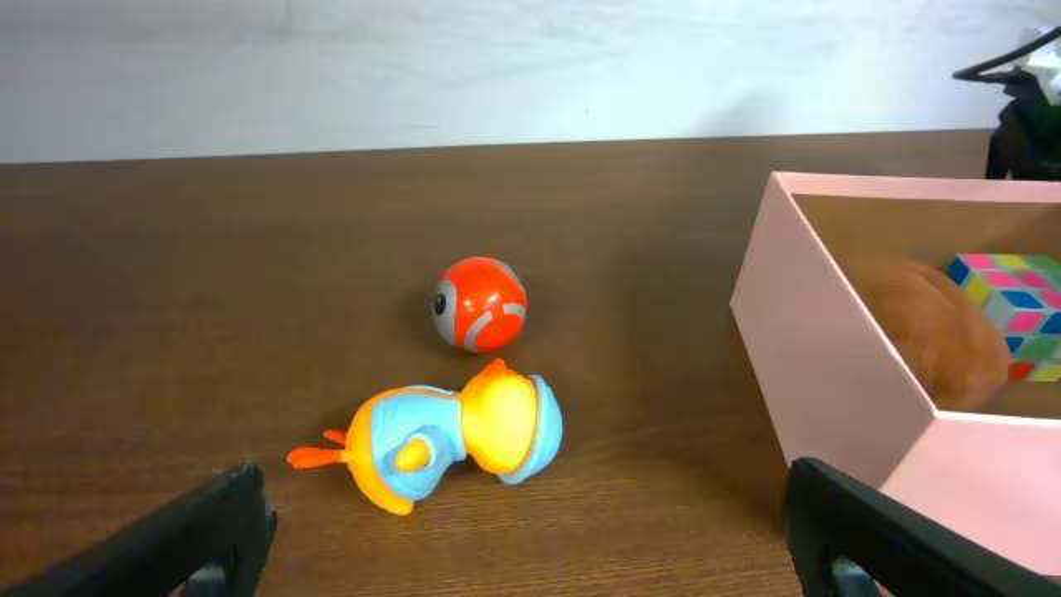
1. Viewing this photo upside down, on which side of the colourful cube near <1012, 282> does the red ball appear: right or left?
right
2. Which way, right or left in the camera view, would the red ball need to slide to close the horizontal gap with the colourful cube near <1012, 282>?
right
